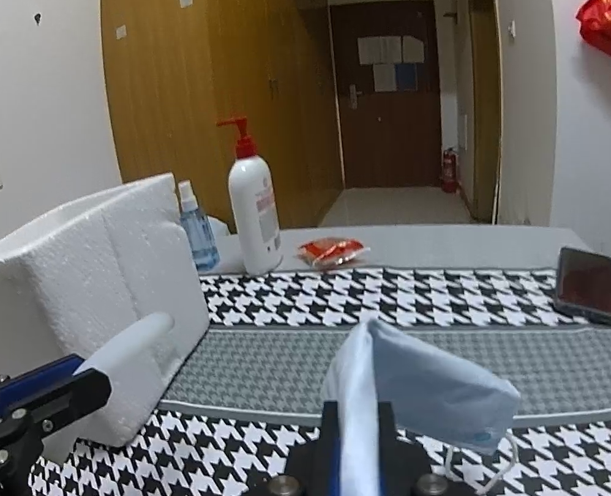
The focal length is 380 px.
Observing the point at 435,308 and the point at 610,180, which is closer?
the point at 435,308

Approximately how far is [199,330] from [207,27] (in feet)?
4.692

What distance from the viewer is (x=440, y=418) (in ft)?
0.434

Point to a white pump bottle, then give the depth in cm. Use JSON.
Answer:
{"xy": [254, 224], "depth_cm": 45.8}

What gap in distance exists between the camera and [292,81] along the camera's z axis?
7.881 ft

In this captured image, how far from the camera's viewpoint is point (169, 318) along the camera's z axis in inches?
7.97

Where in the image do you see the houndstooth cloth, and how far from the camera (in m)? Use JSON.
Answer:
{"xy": [600, 462], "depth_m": 0.151}

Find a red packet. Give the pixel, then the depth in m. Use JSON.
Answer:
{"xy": [331, 251], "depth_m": 0.460}

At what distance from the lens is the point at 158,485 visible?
0.202 meters

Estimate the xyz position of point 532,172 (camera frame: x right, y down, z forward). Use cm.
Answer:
(92.9, -35.6, 134.9)

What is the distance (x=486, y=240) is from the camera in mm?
496

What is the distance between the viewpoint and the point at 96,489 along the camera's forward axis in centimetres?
19.8

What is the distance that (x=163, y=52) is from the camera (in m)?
1.404

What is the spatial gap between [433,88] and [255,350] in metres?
3.792

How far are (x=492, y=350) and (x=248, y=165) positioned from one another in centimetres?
33.6

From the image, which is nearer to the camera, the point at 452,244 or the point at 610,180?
the point at 452,244

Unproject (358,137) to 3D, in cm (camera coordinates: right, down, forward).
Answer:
(52.6, -118.3, 383.3)

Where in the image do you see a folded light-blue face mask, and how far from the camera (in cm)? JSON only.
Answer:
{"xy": [417, 377], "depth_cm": 12.5}

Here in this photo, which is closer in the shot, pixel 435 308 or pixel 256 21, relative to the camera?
pixel 435 308

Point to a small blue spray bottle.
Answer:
(196, 236)

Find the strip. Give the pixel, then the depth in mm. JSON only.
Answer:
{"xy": [135, 343], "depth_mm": 175}

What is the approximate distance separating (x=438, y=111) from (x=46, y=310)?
12.841 ft

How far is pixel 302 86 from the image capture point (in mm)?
2600
